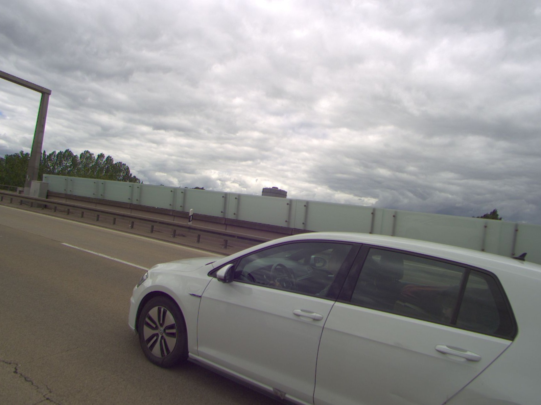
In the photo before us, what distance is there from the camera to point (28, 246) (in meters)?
7.68

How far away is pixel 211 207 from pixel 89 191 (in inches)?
351

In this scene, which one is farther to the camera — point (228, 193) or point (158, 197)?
point (158, 197)

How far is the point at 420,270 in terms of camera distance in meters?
2.22

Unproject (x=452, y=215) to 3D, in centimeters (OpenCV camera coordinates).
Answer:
(505, 36, 927)

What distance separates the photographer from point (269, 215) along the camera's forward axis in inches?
488

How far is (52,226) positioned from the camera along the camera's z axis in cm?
1248

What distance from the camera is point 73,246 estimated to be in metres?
8.51

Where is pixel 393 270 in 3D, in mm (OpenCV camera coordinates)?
(894, 476, 2418)

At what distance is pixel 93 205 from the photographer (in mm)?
18124

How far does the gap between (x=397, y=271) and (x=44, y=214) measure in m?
19.3

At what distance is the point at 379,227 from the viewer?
10.4m

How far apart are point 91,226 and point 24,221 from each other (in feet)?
7.48

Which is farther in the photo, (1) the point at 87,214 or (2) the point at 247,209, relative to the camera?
(1) the point at 87,214

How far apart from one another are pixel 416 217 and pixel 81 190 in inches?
688

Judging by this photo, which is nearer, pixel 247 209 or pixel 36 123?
pixel 247 209

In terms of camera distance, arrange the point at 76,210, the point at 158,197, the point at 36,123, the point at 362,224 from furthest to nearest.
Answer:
the point at 36,123, the point at 76,210, the point at 158,197, the point at 362,224

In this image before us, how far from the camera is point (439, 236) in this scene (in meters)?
9.46

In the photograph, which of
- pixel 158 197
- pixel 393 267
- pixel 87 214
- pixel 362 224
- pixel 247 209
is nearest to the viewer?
pixel 393 267

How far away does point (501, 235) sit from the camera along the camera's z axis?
874 centimetres

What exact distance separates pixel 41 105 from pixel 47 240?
17.4 metres

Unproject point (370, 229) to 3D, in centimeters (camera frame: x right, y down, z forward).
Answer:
(315, 82, 1051)

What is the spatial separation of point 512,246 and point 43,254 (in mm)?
11228
